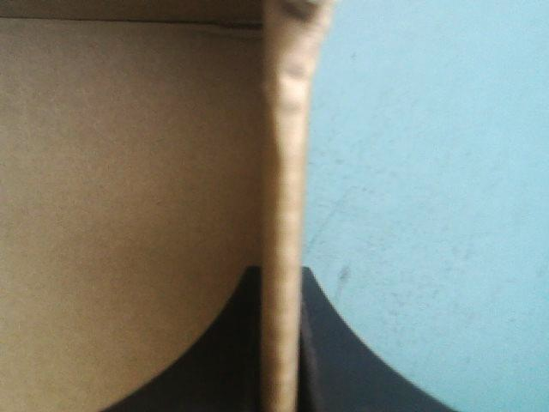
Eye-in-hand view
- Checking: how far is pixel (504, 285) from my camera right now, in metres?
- Approximately 0.304 m
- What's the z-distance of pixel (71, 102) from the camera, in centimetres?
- Approximately 14.4 cm
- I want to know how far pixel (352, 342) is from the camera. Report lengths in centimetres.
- Approximately 8.2 cm
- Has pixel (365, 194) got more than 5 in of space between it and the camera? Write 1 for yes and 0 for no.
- 1
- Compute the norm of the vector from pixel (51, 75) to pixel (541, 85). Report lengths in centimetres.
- Approximately 30.9 cm
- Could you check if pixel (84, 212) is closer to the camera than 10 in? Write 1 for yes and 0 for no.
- 1
